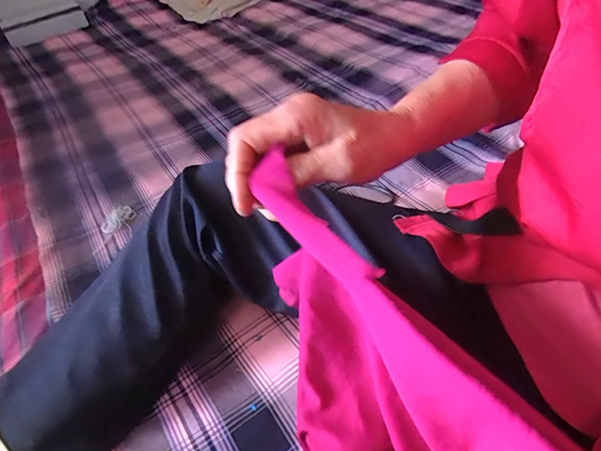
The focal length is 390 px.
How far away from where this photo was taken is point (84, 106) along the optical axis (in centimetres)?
89.8

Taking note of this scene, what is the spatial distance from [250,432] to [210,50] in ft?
3.366

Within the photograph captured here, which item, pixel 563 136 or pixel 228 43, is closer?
pixel 563 136

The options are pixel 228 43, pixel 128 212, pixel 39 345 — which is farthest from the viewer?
pixel 228 43

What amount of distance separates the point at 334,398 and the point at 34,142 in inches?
32.11

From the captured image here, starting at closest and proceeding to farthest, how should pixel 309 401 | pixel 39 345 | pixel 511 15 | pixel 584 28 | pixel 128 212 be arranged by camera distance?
1. pixel 584 28
2. pixel 511 15
3. pixel 309 401
4. pixel 39 345
5. pixel 128 212

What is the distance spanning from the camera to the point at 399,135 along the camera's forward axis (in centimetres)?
27.8

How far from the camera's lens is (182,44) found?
1.153 metres

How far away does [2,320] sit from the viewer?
0.512m

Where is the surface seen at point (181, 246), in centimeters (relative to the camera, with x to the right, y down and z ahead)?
(-12.7, 2.3, 41.7)

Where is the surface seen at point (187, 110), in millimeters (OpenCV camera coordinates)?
(-251, -255, 865)

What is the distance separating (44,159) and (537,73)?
2.694 feet

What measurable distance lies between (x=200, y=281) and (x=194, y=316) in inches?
1.52

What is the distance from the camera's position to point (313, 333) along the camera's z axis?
0.343 meters

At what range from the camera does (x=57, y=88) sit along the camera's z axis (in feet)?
3.115

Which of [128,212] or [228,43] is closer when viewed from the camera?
[128,212]

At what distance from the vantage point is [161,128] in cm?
81.6

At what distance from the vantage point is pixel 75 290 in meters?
0.550

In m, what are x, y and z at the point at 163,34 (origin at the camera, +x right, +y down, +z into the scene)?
(-0.437, -0.608, 1.236)

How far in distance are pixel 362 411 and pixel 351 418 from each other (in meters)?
0.012

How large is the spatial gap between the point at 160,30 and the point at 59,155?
2.292 ft

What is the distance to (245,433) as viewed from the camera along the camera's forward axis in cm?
39.8
